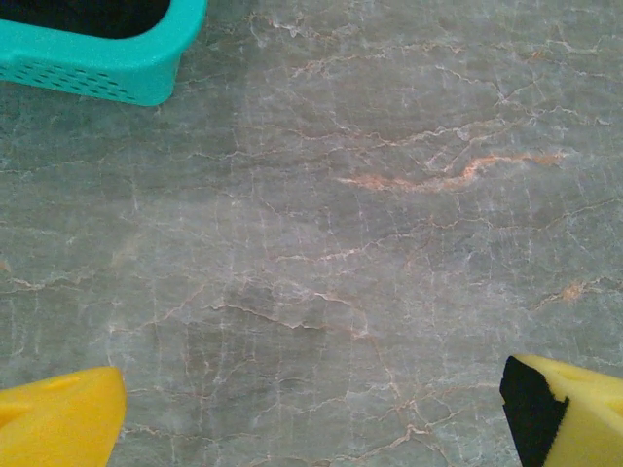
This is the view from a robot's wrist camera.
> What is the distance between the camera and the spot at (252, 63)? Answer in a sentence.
I'd say 0.267 meters.
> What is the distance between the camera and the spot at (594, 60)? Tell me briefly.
About 0.310 meters.
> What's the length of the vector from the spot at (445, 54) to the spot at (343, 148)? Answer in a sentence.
They're about 0.115 meters apart.
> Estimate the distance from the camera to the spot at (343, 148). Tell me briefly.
Around 0.265 meters.
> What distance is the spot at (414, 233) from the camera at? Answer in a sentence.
It's about 0.262 meters away.
